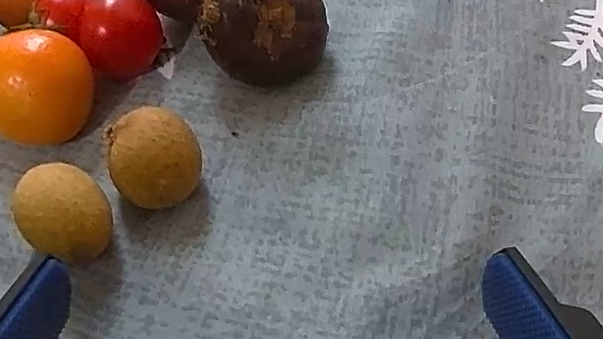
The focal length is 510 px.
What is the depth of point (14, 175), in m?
0.149
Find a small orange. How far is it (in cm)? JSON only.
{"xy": [32, 81], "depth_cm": 14.0}
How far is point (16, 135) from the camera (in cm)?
14.6
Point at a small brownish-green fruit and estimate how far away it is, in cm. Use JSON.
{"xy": [152, 144], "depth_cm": 13.0}
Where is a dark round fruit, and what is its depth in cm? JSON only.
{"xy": [263, 27], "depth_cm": 15.2}
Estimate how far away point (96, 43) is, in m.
0.158
